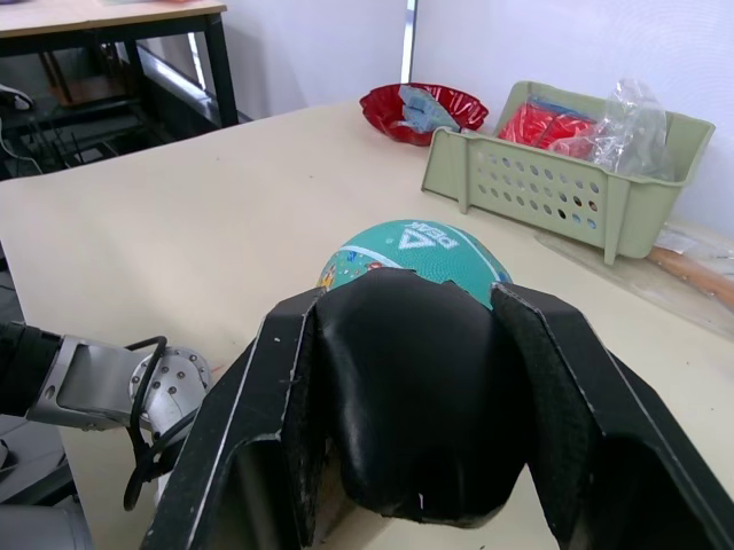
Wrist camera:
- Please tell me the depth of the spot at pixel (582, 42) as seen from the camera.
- 736 mm
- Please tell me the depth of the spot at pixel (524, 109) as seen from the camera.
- 717 mm
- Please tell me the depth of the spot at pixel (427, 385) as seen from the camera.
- 69 mm
